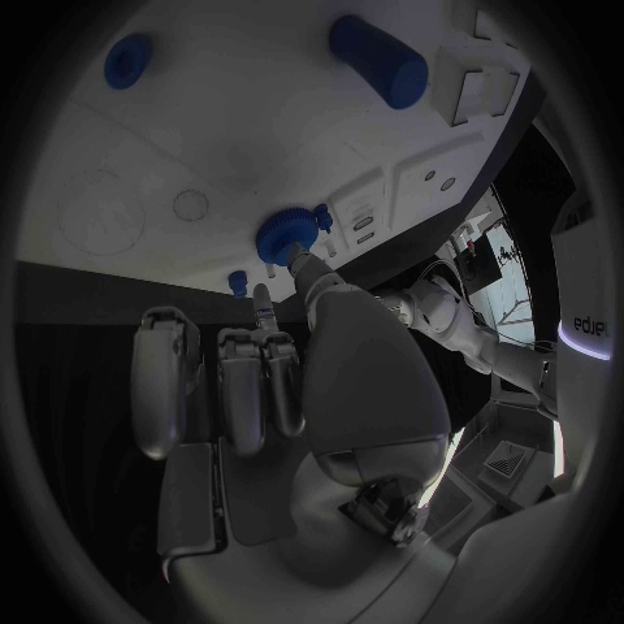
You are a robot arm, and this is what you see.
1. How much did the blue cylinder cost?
Can't tell from the photo.
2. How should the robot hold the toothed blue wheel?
Gently but firmly, without crushing its teeth.
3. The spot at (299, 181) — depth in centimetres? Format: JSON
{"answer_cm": 11.2}
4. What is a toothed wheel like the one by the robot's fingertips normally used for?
Transmitting rotation between machine parts.
